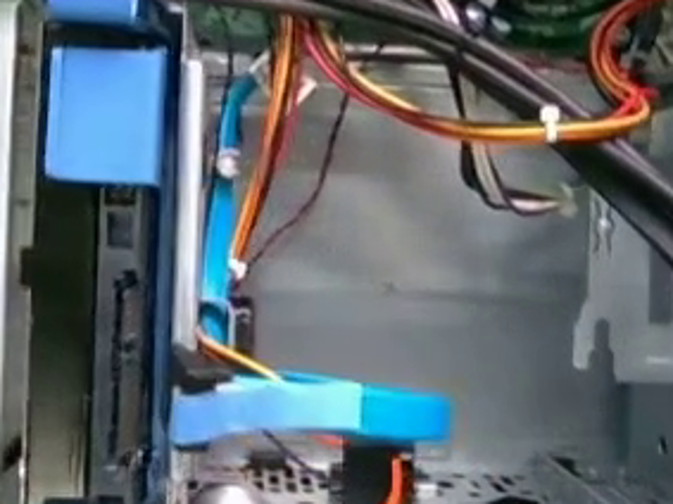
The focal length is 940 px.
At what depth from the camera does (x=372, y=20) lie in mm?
266

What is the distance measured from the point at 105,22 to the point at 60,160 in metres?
0.029

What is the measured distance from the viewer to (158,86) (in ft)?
0.605

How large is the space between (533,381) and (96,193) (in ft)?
0.696

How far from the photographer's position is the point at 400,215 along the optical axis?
1.134 ft

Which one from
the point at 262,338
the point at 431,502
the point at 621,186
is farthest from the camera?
the point at 262,338

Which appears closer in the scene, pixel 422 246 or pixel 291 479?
pixel 291 479

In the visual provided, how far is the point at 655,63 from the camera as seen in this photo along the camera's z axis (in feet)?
1.100

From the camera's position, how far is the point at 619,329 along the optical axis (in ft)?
0.964

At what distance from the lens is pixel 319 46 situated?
0.269 m

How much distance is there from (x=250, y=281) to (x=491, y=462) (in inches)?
4.30

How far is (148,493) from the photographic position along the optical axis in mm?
204

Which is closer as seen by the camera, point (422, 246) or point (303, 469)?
point (303, 469)

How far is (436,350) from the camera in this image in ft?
1.140

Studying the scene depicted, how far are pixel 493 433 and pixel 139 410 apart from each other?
0.187 m

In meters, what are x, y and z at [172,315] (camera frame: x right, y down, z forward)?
(-0.034, 0.013, 0.194)

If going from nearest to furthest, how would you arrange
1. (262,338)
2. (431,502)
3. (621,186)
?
(621,186), (431,502), (262,338)

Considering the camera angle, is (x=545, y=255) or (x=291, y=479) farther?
(x=545, y=255)

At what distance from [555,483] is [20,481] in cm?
19.2

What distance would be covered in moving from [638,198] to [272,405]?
133 mm

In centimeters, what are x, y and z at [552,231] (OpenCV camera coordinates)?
(7.9, -0.8, 35.1)

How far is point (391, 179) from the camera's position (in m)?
0.345

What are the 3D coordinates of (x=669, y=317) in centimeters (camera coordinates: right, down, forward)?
(10.1, 2.0, 29.5)
